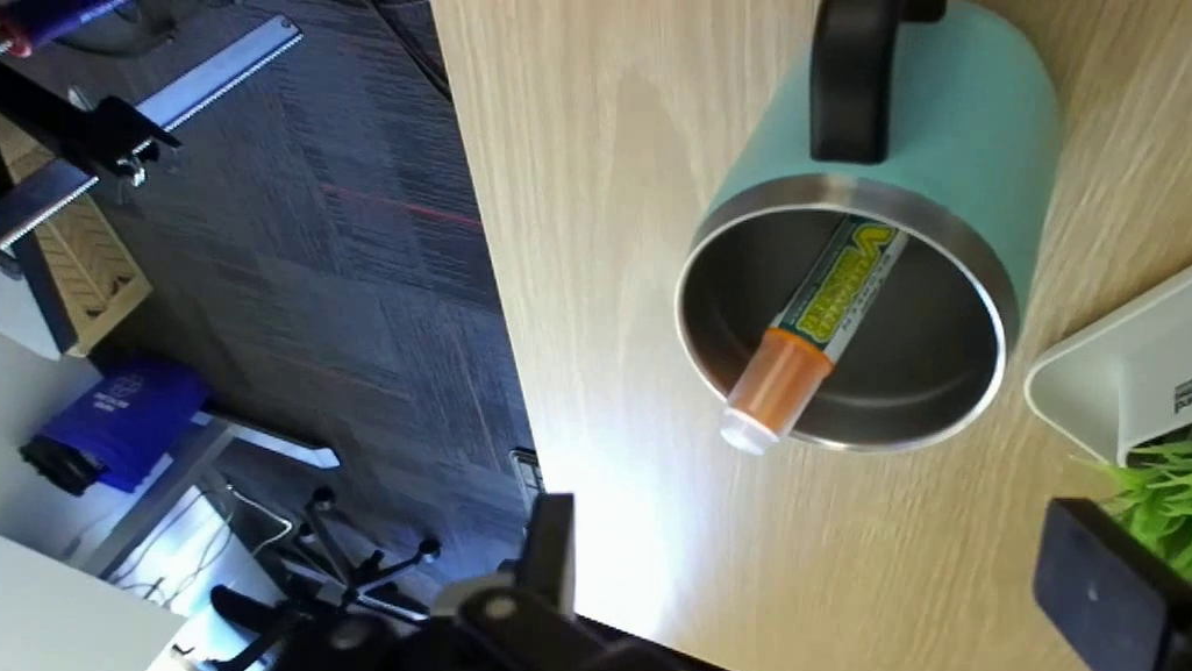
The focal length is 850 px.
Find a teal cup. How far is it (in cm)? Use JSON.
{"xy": [904, 137], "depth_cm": 19.8}
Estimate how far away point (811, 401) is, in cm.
26.1
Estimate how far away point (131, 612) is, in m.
2.193
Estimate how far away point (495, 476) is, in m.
2.194
